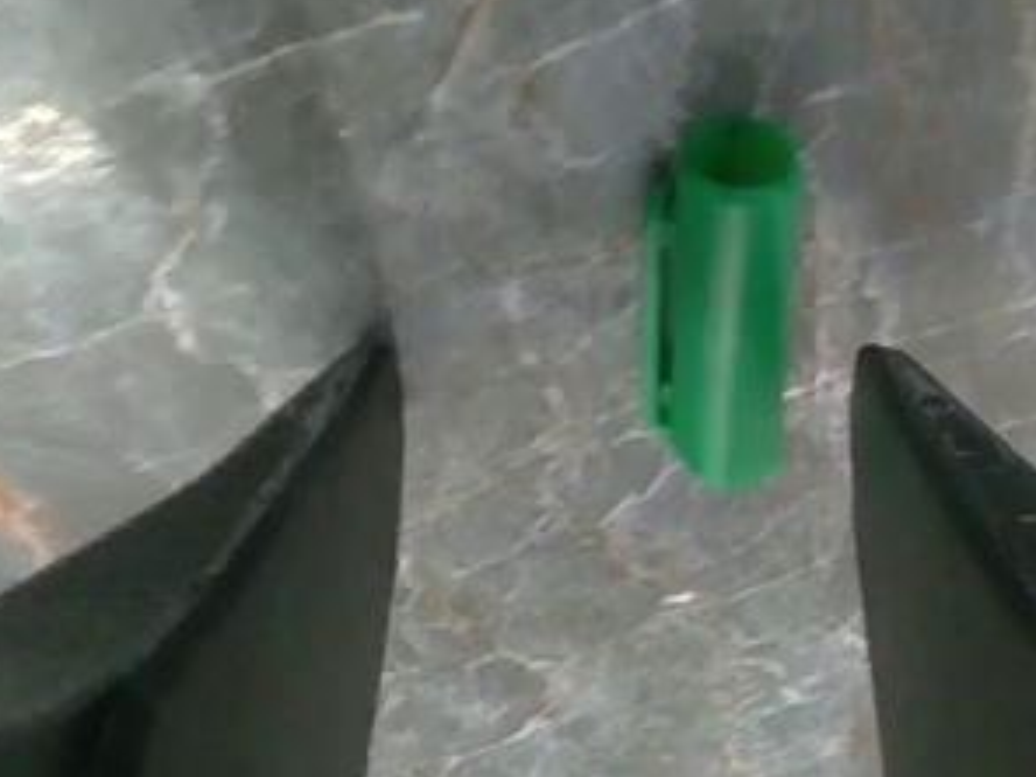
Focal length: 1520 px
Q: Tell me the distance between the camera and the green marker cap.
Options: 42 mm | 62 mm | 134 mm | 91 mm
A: 134 mm
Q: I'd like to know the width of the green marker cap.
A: 14 mm
